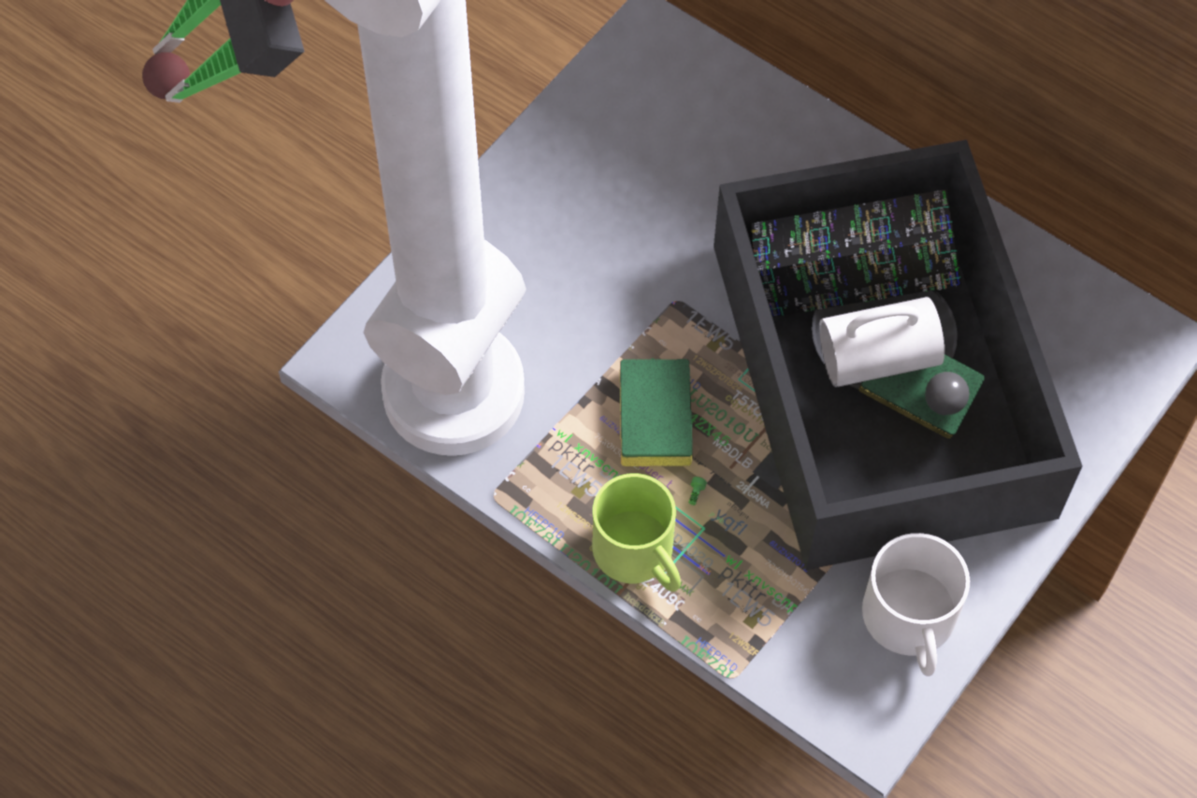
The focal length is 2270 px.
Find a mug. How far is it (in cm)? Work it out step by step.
Location: (635, 531)
Opposite edges: (629, 474), (637, 582)
Size in pixels = sqrt((637 - 629)^2 + (582 - 474)^2) = 108 px
True size: about 10.6 cm
Depth = focal length * true size / size in pixels = 2270 * 10.6 / 108 = 222.8 cm
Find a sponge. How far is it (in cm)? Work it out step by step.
Location: (656, 412)
Opposite edges: (620, 412), (690, 412)
Size in pixels = 690 - 620 = 70 px
True size: about 7.0 cm
Depth = focal length * true size / size in pixels = 2270 * 7.0 / 70 = 227.0 cm
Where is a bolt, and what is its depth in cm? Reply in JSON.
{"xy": [697, 489], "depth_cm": 225.0}
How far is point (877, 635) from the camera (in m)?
2.18
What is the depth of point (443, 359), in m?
2.10
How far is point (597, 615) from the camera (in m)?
3.10
